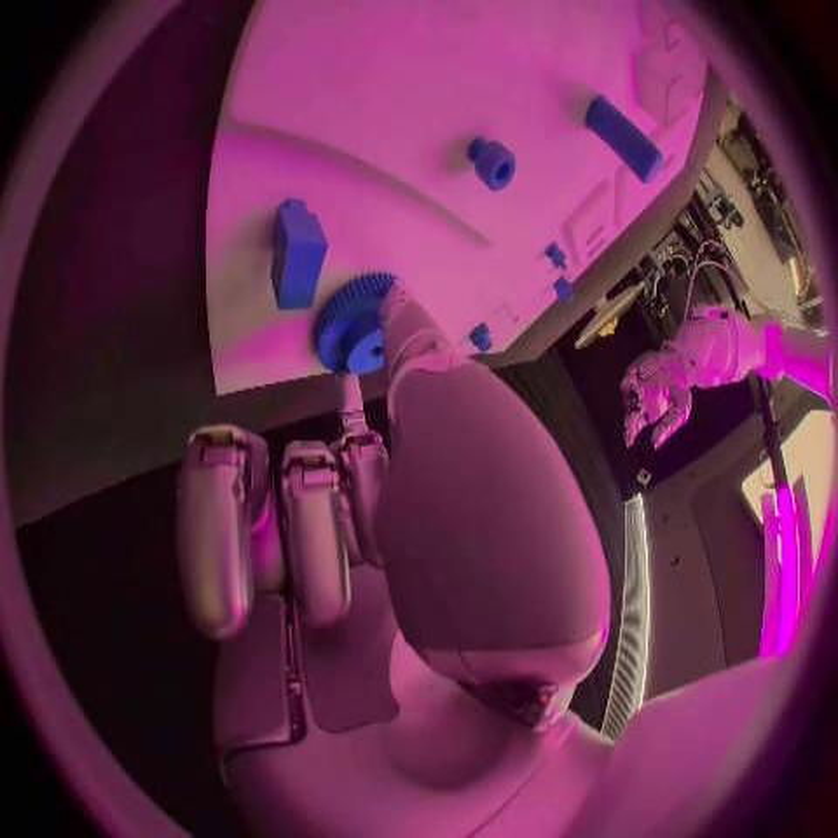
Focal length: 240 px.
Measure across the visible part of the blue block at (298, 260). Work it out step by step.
Actual span ≈ 3.0 cm
Endpoints: (296, 308), (302, 202)
Apparent span = √((302 − 296)² + (308 − 202)²) = 106 px
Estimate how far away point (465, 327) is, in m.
0.222
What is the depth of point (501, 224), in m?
0.113
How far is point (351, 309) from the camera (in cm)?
10.7
